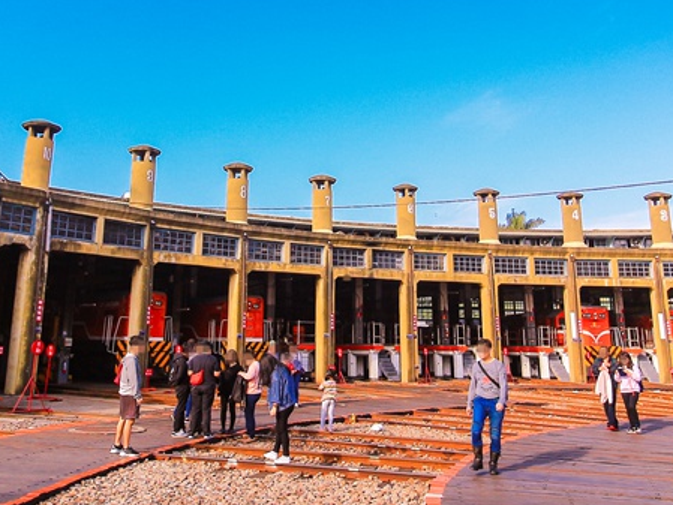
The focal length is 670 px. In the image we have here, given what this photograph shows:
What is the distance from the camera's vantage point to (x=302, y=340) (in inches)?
1245

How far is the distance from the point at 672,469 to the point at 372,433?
225 inches

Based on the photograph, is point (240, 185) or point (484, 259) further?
point (484, 259)

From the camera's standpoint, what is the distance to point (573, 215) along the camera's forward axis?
35.6 m

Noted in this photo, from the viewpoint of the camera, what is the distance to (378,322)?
117 feet

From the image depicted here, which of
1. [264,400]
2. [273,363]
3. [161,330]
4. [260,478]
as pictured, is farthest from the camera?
[161,330]

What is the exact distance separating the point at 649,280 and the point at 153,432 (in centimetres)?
2906

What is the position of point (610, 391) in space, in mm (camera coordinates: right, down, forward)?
(5891, 2961, 15041)

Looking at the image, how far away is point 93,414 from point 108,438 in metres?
4.73

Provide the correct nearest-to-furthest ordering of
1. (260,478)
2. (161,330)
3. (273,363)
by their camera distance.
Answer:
(260,478)
(273,363)
(161,330)

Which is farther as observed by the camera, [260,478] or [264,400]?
[264,400]

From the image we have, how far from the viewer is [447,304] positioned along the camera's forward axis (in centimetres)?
3720

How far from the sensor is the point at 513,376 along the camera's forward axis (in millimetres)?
34989

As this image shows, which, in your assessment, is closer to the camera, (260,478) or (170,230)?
(260,478)

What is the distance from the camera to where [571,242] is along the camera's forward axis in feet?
116

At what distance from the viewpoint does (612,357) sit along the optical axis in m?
15.5

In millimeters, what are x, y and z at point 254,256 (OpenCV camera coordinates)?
(-3478, 138, 27868)

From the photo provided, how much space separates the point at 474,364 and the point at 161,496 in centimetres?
456

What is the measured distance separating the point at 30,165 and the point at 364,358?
1734 cm

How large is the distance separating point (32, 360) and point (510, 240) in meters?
35.5

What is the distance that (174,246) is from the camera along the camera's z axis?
2545 cm

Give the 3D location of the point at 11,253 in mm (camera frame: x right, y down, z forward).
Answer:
(-11070, 27, 22351)

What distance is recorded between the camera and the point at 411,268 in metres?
31.9
